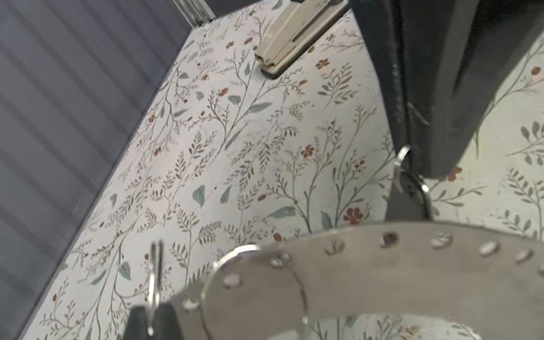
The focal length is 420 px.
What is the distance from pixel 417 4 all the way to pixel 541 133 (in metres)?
0.27

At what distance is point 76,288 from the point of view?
514 mm

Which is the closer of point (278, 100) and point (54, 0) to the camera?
point (278, 100)

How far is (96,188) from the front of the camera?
0.66m

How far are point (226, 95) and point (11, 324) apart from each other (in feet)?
1.36

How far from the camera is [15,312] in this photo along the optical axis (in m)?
0.54

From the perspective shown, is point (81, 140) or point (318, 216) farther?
point (81, 140)

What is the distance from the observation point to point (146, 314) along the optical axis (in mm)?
92

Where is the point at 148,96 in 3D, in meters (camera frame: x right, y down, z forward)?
(-0.231, -0.126, 0.763)

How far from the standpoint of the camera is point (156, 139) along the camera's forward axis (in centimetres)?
63.0

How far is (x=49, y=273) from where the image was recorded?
585 mm

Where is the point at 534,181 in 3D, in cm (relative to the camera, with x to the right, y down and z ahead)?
(16.4, 0.2, 34.5)

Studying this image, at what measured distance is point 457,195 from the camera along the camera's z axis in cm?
36.3

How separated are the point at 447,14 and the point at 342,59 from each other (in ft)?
1.31

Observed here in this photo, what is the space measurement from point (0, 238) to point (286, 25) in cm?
46.8

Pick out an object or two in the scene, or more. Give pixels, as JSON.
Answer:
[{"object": "small split ring", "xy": [156, 286]}]

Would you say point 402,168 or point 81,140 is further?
point 81,140

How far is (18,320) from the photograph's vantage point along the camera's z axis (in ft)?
1.79
